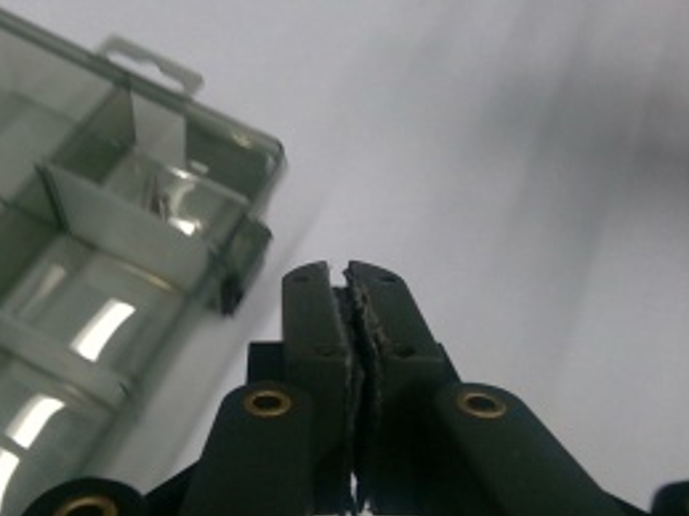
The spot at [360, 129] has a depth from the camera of 272 mm.
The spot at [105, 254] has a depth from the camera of 208 mm.
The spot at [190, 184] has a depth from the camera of 233 mm.
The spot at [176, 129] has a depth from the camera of 214 mm.
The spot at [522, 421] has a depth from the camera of 69 mm.
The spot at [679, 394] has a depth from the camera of 244 mm.
